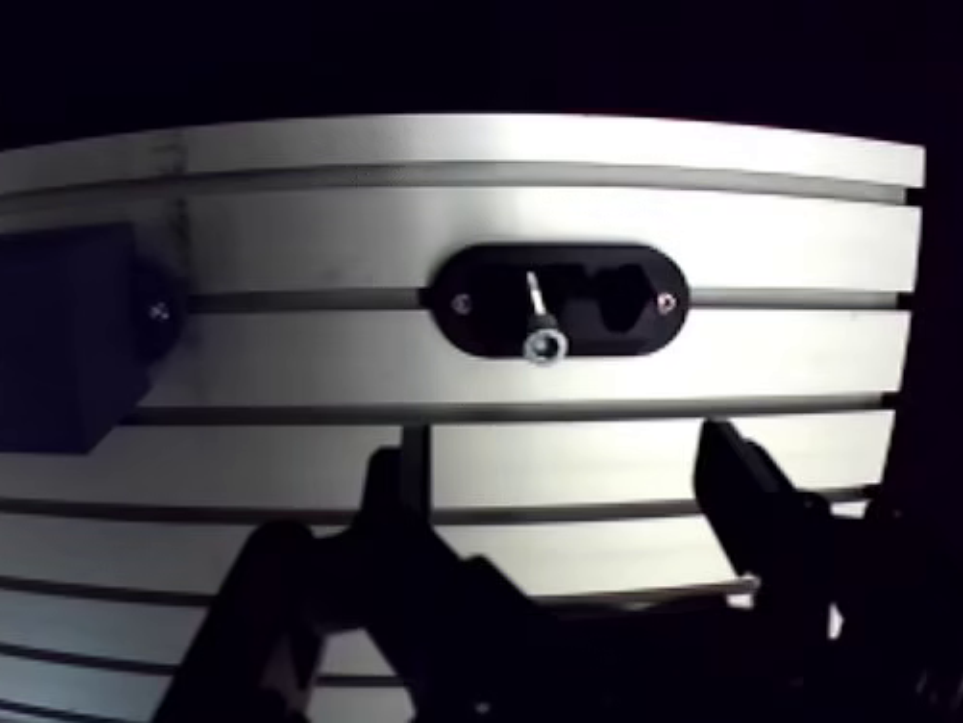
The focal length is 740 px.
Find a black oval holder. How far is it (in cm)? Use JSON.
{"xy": [587, 341], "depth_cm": 29.1}
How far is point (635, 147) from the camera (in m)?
0.280
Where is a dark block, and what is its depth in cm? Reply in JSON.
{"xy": [24, 360], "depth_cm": 23.2}
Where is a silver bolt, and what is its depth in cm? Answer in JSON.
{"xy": [544, 347], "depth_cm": 25.1}
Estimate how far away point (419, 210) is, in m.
0.287
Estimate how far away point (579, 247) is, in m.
0.287
